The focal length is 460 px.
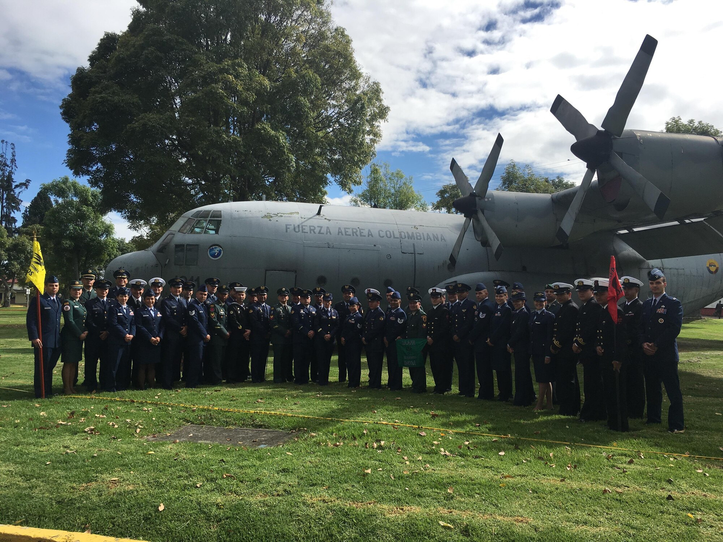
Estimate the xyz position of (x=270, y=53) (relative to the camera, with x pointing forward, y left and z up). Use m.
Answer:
(23.23, 4.64, 11.06)

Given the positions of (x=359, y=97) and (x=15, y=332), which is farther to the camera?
(x=359, y=97)

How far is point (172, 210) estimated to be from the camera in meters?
23.5

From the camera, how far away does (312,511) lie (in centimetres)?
352

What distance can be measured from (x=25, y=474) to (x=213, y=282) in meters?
5.65

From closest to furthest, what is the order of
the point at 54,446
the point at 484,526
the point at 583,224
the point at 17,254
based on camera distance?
the point at 484,526
the point at 54,446
the point at 583,224
the point at 17,254

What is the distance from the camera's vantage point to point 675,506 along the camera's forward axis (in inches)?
147

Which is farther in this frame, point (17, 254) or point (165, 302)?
point (17, 254)

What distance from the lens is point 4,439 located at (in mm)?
5152

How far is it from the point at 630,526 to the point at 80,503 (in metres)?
4.23

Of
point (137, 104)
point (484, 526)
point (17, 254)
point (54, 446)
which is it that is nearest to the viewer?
point (484, 526)

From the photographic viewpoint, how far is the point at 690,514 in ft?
11.7

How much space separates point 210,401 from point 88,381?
2.67 m

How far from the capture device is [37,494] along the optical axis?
3.78 meters

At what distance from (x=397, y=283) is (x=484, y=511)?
10.4m

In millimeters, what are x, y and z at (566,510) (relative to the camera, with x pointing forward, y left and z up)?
(3611, -1621, -1895)

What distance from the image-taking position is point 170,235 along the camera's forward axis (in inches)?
515

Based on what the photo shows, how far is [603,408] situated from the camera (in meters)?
6.61

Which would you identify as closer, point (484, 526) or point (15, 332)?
point (484, 526)

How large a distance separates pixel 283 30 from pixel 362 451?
77.3ft

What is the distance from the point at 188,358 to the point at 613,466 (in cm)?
726

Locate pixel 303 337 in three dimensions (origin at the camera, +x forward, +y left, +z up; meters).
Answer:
(9.52, 1.20, -1.39)

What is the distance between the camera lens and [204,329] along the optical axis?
8719 mm
